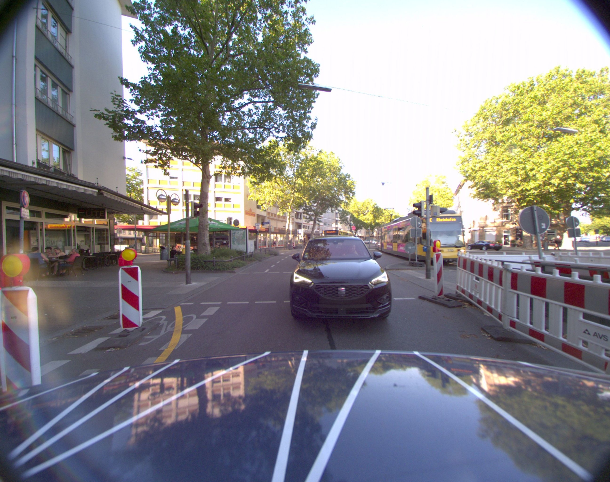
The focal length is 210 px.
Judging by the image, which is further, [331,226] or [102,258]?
[331,226]

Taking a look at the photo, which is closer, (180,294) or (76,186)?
(180,294)

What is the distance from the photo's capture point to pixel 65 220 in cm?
1142

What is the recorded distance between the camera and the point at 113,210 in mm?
13859

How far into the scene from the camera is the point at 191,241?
3935 centimetres

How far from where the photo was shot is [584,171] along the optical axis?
858 inches

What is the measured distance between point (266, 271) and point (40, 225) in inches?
406

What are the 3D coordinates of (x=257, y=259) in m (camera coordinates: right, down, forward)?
(-3.43, 1.13, 15.13)

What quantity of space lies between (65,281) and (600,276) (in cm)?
1618

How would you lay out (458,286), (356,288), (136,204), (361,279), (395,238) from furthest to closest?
(395,238)
(136,204)
(458,286)
(361,279)
(356,288)

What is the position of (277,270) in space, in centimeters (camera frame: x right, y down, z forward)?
(-157, 145, 1156)

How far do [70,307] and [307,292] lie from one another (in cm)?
643

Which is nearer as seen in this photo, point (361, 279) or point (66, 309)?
point (361, 279)

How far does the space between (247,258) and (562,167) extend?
37402 millimetres

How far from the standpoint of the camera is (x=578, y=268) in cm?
461

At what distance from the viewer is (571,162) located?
67.9 ft

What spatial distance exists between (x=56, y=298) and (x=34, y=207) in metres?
6.35

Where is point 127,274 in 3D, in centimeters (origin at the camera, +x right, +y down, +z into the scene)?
(-877, 153, 1052)

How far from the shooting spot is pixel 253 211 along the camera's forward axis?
116ft

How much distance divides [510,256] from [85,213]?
102ft

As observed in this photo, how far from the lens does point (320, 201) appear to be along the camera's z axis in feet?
144

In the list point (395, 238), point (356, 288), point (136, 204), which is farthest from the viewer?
point (395, 238)

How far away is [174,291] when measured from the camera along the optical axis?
23.3 ft
